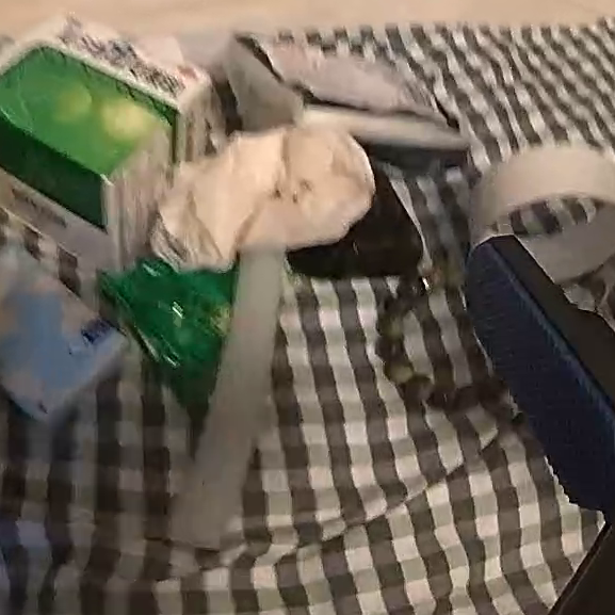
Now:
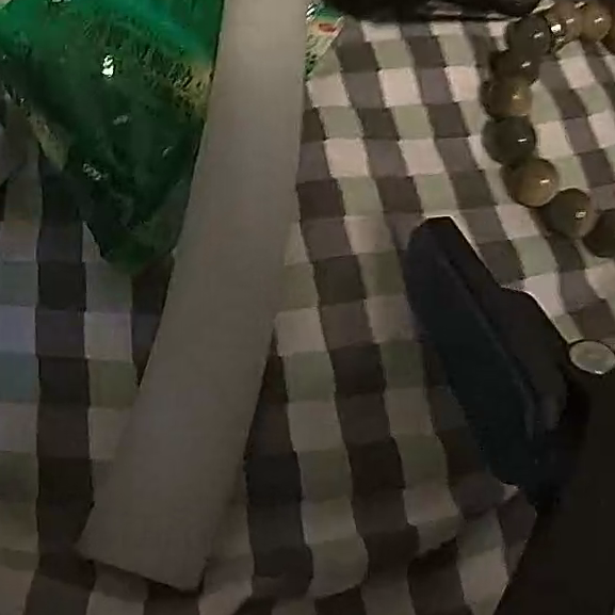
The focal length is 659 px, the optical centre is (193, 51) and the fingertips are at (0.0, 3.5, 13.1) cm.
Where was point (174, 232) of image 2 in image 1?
[210, 391]
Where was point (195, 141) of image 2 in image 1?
[221, 347]
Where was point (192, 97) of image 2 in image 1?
[220, 325]
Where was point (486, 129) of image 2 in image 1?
[377, 341]
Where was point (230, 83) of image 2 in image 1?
[239, 320]
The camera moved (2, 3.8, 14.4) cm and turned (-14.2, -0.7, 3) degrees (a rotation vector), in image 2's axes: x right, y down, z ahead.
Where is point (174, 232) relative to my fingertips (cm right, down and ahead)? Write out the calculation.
In image 1: (210, 391)
Lens distortion: too large to triangulate
Depth ≈ 13.0 cm
Right of the camera = (x − centre x) × depth / focal length = (174 − 193) × 13.0 / 659 = -0.4 cm
Down from the camera = (y − centre y) × depth / focal length = (232 − 51) × 13.0 / 659 = 3.6 cm
From the fingertips = (right, down, depth) − fingertips = (-0.4, 3.6, 13.0) − (0.0, 3.5, 13.1) = (-0.4, 0.1, -0.1) cm
Between the fingers? yes
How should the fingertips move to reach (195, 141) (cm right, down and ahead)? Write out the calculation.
In image 1: (221, 347)
Lens distortion: too large to triangulate
Depth ≈ 13.6 cm
Right of the camera = (x − centre x) × depth / focal length = (195 − 193) × 13.6 / 659 = 0.0 cm
Down from the camera = (y − centre y) × depth / focal length = (141 − 51) × 13.6 / 659 = 1.9 cm
From the fingertips = (right, down, depth) − fingertips = (0.0, 1.9, 13.6) − (0.0, 3.5, 13.1) = (0.0, -1.6, 0.5) cm
Between the fingers? maybe
